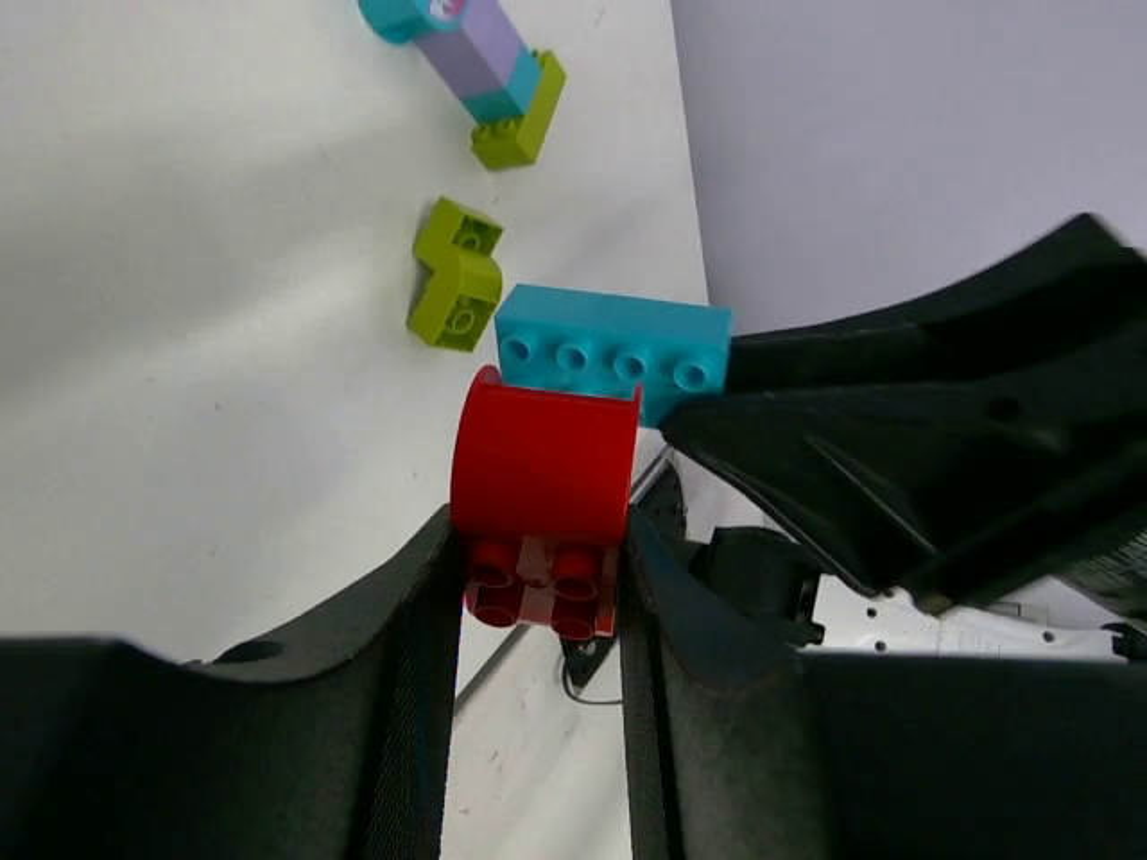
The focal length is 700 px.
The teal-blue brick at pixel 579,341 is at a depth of 18 centimetres.
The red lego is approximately 3 centimetres in width.
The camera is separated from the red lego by 12 centimetres.
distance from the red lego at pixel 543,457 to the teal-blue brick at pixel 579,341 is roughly 7 centimetres
